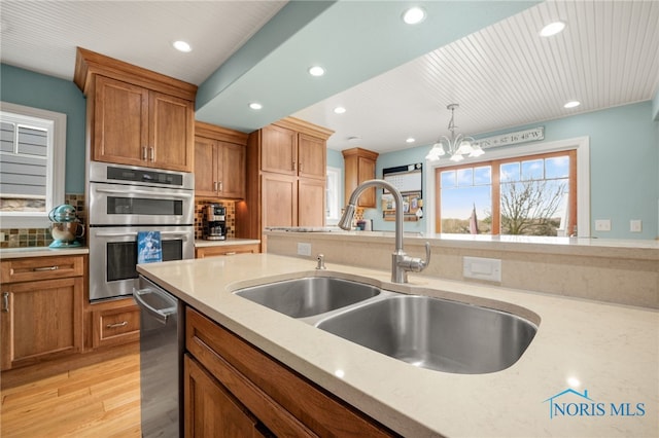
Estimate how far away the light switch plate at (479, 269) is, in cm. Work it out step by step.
Opposite edges: (462, 267), (501, 271)
Real span ≈ 13.8 cm
Span in pixels = sqrt((501 - 462)^2 + (271 - 267)^2) = 39 px
Focal length ≈ 290 px
Distance = focal length * real span / span in pixels = 290 * 13.8 / 39 = 102.6 cm
